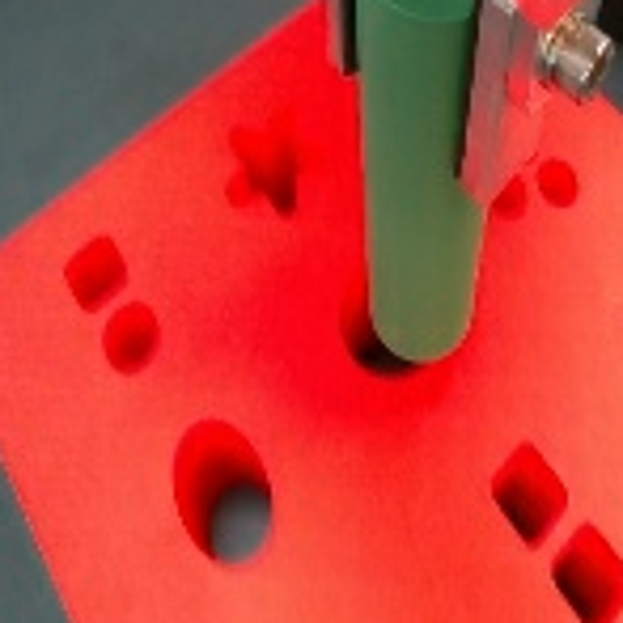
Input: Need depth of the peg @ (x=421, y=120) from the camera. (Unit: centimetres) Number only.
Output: 12.9
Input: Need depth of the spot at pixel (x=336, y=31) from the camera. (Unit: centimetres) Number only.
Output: 13.9
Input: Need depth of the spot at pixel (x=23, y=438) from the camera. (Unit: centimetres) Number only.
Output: 22.1
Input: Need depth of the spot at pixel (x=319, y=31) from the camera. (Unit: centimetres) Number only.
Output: 27.1
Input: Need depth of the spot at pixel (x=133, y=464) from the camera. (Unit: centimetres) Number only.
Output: 21.5
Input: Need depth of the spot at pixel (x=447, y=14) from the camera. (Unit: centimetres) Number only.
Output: 11.2
